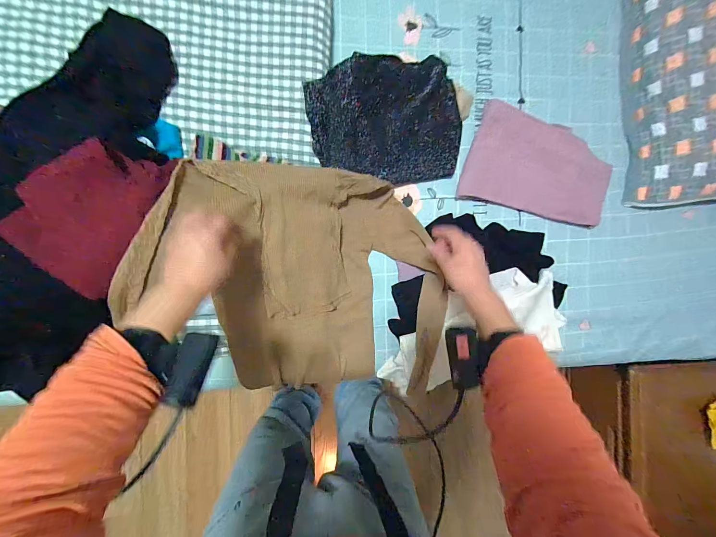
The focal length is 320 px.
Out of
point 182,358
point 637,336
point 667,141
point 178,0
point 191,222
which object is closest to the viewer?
point 182,358

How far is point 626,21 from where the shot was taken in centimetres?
70.3

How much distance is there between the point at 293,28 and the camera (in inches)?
21.50

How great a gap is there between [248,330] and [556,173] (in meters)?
0.681

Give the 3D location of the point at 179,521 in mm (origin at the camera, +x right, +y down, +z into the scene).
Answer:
(-575, 815, 1015)

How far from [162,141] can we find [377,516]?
0.652 m

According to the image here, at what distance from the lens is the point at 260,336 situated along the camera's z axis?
0.552 meters

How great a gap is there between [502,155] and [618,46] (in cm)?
39.5

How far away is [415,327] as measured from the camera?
55.9 cm

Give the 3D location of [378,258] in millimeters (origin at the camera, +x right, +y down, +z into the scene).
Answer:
(41, -19, 621)

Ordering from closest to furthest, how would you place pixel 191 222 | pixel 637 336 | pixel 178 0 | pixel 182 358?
pixel 182 358, pixel 191 222, pixel 178 0, pixel 637 336

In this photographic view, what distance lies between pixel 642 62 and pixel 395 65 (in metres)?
0.581

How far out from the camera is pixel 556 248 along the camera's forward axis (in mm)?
667

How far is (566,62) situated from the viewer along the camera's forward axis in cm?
69.8

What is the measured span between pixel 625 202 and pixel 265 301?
785 mm

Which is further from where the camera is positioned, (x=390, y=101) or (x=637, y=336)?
(x=637, y=336)

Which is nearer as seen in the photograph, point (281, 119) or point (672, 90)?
point (281, 119)

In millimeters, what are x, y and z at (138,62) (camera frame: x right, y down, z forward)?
(-355, -334, 510)

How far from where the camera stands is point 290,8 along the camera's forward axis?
54.5 cm

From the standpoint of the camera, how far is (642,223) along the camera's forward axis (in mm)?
694

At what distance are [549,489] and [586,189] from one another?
62.9cm

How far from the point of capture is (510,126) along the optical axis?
658 millimetres

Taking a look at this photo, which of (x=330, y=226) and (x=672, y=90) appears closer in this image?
(x=330, y=226)
